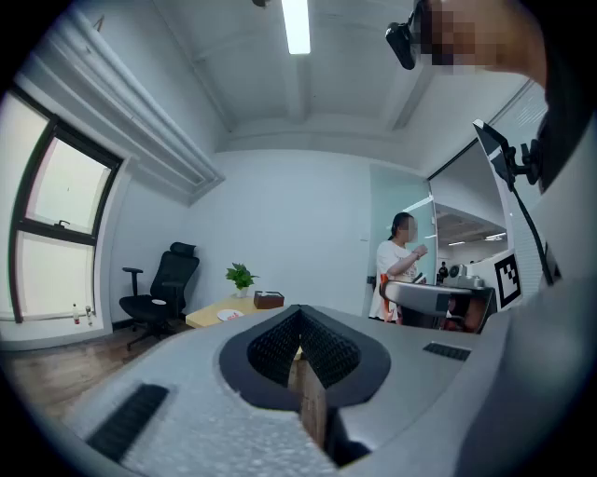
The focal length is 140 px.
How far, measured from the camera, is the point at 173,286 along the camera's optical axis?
948 mm

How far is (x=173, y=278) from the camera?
1.27 metres

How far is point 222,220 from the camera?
1.67m

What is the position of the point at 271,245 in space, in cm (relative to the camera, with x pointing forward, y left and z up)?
(155.6, 29.8, -9.9)

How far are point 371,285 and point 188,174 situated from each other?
276.5 centimetres

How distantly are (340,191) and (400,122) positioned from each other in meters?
2.00

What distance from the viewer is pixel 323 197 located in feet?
5.23

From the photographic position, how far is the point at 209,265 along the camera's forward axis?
5.215ft

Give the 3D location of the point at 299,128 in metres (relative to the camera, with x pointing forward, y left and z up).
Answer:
(1.965, -0.022, 1.779)

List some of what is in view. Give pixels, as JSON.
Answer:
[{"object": "plate", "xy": [229, 316]}]

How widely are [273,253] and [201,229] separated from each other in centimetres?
107.2

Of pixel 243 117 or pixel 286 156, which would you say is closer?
pixel 286 156

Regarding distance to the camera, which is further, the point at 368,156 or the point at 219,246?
the point at 368,156

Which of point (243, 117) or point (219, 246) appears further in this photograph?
point (243, 117)

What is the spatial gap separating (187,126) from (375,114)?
2.90 m

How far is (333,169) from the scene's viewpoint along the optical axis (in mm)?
1643

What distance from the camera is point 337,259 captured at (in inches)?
57.79

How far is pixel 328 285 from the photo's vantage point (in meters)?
1.43
